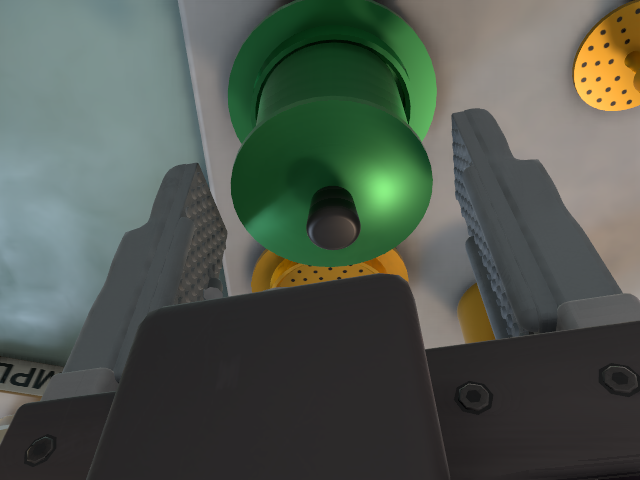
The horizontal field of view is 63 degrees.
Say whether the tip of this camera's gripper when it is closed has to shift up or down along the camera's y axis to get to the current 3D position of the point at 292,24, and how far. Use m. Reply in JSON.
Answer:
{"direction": "up", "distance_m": 0.054}

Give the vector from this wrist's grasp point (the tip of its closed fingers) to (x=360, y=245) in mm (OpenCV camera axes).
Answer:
(9, 21, 2)

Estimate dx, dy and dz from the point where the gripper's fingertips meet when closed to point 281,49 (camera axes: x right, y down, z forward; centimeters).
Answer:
(-1.6, -4.5, 1.8)

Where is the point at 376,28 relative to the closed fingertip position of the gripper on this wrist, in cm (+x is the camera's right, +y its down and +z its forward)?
(1.6, -5.3, 2.0)

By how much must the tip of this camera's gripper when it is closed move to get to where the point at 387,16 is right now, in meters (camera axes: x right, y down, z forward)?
(0.020, -0.056, 0.018)

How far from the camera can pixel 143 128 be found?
0.224 meters

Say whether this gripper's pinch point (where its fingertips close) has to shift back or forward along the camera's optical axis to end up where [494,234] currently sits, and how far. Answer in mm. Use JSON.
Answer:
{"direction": "back", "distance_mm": 53}

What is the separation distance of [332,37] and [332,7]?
11 mm

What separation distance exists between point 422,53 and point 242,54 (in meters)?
0.063

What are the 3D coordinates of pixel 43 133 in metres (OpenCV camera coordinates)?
(-0.119, -0.046, 0.225)

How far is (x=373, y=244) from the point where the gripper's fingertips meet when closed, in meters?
0.024

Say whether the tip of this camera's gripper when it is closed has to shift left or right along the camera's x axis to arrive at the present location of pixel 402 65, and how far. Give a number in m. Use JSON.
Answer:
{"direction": "right", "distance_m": 0.026}

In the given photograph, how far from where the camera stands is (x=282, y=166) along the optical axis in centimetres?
14.0

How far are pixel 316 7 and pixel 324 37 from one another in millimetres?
12

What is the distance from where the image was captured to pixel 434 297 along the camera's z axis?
0.278 metres

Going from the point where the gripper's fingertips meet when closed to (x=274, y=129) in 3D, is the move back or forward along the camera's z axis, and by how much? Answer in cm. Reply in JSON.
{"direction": "back", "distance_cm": 2.1}

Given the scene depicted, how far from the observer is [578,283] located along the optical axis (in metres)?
0.089

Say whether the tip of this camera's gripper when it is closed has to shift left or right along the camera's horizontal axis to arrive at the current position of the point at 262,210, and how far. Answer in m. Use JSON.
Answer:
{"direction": "left", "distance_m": 0.020}

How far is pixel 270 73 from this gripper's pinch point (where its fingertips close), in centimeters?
4.8

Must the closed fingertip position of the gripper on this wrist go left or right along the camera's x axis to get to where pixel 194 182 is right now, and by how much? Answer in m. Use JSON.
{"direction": "left", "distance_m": 0.038}
